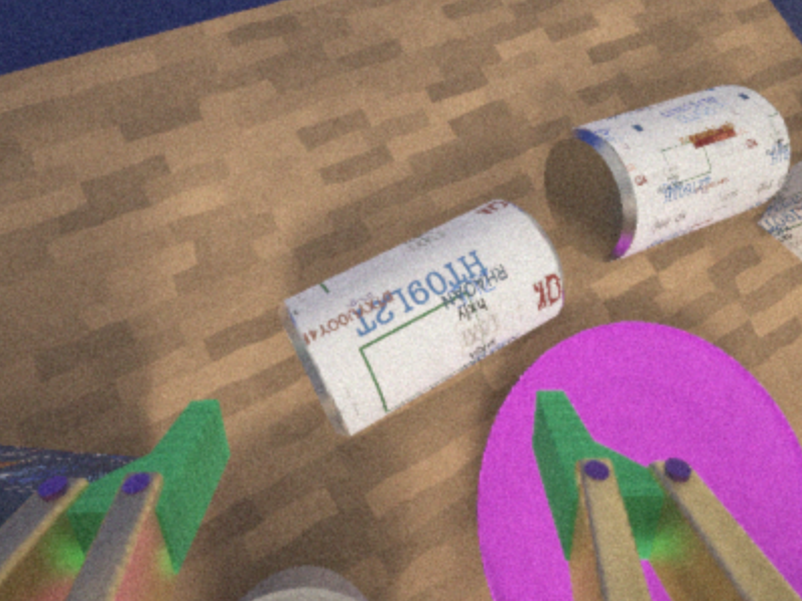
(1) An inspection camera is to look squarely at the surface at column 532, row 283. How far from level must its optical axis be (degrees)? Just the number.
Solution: 64
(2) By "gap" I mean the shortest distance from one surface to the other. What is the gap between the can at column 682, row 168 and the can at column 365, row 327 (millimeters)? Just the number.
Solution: 38
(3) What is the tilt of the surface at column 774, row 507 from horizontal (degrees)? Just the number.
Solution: 20
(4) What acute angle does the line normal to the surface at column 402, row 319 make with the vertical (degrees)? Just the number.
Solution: 2
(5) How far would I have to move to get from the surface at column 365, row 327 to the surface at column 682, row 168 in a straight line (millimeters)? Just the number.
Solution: 170
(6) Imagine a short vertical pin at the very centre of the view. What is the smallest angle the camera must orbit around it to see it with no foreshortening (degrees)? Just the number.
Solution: 76
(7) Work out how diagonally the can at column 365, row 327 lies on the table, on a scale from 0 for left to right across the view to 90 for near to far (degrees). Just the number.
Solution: 29
